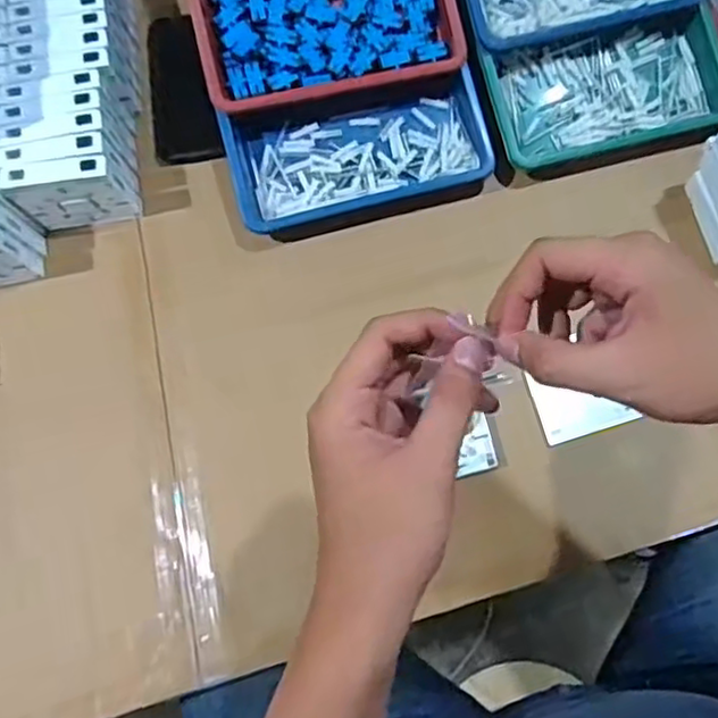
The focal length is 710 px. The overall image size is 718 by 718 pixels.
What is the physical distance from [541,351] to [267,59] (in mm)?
449

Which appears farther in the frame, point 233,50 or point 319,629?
point 233,50

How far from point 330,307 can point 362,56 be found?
0.240 m

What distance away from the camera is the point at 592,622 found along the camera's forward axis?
1.255m

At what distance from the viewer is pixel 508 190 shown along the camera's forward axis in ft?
2.149

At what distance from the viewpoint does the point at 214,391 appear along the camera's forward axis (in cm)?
66.6

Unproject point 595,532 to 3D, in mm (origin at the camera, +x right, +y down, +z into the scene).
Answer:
(198, 141, 592)

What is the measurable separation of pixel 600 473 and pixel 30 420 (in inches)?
19.24

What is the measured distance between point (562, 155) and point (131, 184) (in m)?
0.406

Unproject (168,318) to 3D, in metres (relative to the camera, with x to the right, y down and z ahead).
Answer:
(-0.167, -0.040, 0.669)

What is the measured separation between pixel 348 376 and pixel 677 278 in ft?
0.511

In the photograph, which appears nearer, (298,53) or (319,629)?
(319,629)

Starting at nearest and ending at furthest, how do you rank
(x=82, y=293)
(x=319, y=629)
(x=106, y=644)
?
(x=319, y=629) < (x=106, y=644) < (x=82, y=293)

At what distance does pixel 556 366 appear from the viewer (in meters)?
0.319

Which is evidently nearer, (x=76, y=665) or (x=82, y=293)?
(x=76, y=665)

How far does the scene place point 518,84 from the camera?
658mm

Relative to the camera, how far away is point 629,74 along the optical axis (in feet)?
2.146

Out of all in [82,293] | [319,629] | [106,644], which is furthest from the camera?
[82,293]

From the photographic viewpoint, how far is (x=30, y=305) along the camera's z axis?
68.8 centimetres

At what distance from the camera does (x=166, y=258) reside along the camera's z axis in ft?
2.242

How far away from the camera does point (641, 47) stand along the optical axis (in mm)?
650

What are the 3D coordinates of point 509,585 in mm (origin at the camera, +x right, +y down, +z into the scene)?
(125, 181, 597)

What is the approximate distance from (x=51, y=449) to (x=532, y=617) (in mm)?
905
